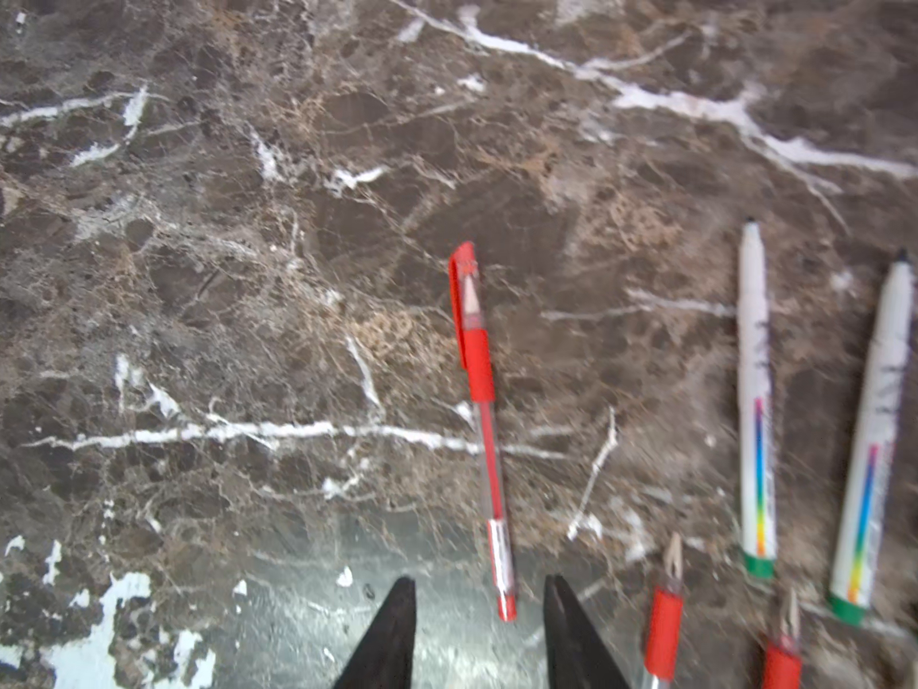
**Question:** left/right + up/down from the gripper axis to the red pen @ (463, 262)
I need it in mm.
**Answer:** You'd move 4 mm to the left and 41 mm up.

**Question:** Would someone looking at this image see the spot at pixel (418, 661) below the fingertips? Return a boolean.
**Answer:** True.

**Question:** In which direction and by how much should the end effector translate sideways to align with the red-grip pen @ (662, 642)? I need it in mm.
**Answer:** Should be 74 mm to the right.

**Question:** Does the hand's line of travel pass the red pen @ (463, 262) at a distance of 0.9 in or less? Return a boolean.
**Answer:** False

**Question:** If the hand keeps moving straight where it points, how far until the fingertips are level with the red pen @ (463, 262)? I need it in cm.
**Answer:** 10.5 cm or so.

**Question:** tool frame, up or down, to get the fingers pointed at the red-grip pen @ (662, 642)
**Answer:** Move down.

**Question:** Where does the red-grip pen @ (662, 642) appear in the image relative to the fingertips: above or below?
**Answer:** The red-grip pen @ (662, 642) appears below the fingertips in the image.

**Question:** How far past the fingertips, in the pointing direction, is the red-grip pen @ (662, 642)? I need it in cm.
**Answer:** It's 2.3 cm.

